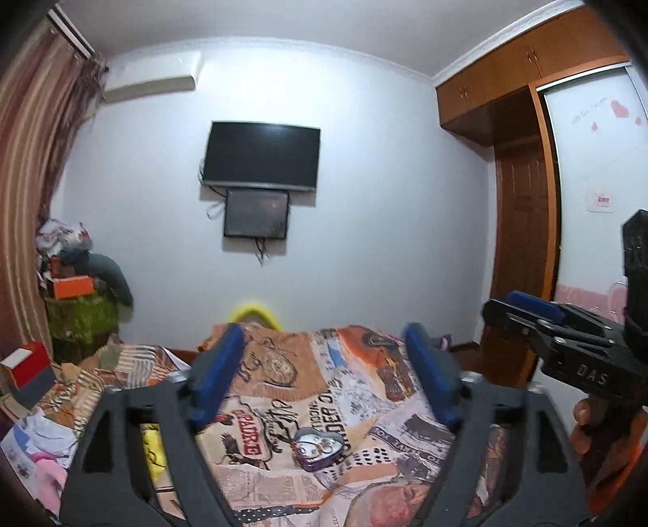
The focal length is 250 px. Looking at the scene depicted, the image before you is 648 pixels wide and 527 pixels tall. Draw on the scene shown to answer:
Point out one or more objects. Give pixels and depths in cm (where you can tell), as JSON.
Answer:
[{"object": "red box", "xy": [24, 362]}, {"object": "small purple heart-shaped jewelry box", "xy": [318, 447], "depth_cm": 38.3}, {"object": "patterned bedspread", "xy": [365, 389], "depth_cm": 63.6}, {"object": "TV", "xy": [261, 156], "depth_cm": 141.7}, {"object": "wooden wardrobe", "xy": [526, 251], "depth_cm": 157.3}]

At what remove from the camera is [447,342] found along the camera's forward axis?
1656 millimetres

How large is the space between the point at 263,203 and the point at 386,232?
875 mm

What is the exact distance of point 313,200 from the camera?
62.80 inches

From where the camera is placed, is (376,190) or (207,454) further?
(376,190)

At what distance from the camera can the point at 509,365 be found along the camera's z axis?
5.090 feet

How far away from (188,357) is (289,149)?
130.4cm

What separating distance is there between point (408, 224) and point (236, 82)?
167.4cm

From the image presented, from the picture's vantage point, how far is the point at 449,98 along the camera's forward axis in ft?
5.177

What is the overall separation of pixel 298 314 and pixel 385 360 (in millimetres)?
902

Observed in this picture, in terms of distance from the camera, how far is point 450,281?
6.382ft

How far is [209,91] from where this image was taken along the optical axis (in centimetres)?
132.6

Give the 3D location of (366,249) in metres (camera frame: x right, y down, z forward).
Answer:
(0.291, -0.085, 1.719)

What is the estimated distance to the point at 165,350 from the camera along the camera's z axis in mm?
875

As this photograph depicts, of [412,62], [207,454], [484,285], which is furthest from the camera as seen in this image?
[484,285]

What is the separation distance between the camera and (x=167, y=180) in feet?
4.399

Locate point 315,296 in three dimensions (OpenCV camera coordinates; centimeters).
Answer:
(-6.3, 23.5, 166.7)

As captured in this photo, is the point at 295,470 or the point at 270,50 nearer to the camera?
the point at 295,470
